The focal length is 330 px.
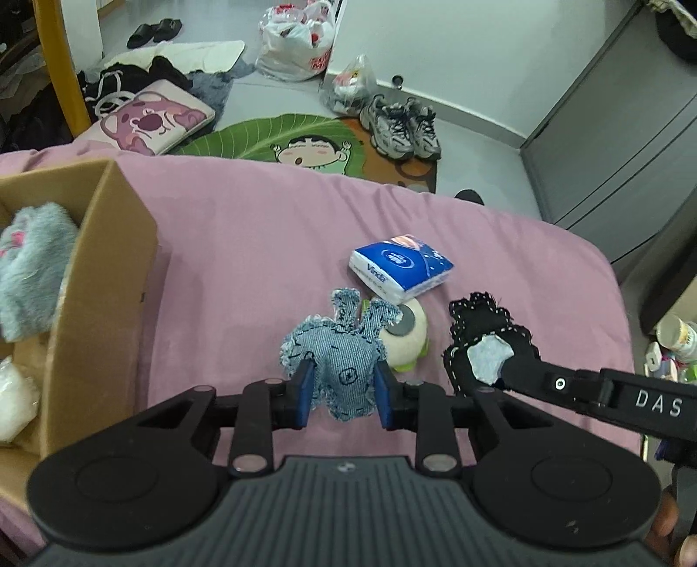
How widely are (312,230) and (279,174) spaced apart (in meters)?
0.067

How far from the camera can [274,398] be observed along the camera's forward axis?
3.97 inches

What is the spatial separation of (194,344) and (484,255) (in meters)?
0.260

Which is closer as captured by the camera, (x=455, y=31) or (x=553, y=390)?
(x=553, y=390)

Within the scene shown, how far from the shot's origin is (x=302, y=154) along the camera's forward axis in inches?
34.01

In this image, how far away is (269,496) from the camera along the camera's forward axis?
0.050 m

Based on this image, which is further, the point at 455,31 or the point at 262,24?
the point at 262,24

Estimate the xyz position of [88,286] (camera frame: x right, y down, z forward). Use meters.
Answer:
(-0.128, -0.003, 0.124)

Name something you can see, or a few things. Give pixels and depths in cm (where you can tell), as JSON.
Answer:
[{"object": "pink bedcover", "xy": [244, 244], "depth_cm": 24.3}, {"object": "black stitched toy", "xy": [486, 345], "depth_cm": 16.2}, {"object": "grey fluffy toy", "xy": [31, 271]}, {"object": "green-and-white plush", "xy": [407, 338], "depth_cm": 21.5}, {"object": "cardboard box", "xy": [105, 279], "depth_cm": 14.0}, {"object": "blue tissue pack", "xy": [401, 268], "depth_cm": 21.7}]

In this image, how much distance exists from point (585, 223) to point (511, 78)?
23.33 inches

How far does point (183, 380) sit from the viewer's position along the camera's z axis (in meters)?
0.195

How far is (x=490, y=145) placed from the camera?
3.735 ft

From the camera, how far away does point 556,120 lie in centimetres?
95.5

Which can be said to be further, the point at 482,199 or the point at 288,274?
the point at 482,199

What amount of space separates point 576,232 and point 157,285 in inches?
45.94

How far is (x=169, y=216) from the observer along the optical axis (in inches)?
9.31

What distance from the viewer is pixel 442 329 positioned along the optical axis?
0.818 ft

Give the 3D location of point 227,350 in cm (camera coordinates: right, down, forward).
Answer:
(-8.1, 4.0, 21.1)
